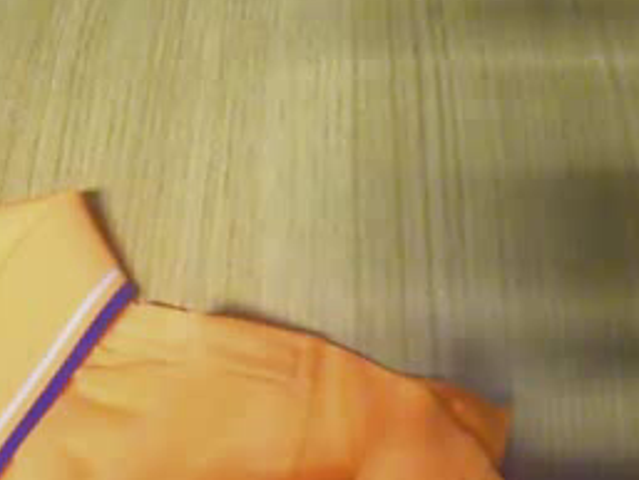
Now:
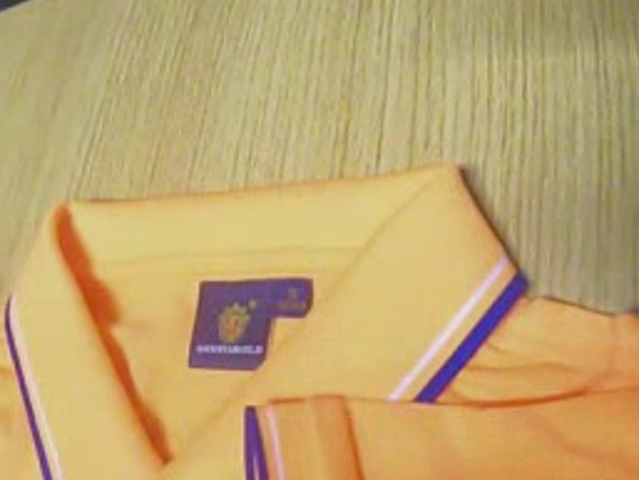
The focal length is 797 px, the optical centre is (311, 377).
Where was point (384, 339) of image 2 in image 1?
[15, 345]
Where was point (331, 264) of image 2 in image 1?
out of view
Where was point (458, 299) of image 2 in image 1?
[71, 308]
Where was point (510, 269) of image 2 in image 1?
[121, 279]
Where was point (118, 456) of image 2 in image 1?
out of view
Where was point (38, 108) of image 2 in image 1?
out of view
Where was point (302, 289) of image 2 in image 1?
out of view
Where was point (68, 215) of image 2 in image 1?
out of view
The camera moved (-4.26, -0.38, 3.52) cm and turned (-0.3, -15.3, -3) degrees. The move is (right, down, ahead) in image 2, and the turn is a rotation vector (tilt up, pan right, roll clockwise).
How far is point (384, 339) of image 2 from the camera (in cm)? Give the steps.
Match in image 1: (15, 345)
Lens distortion: too large to triangulate
Depth by eye ≈ 20.7 cm
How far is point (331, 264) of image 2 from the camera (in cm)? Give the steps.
Match in image 1: out of view, so can't triangulate
Depth by eye ≈ 23.0 cm
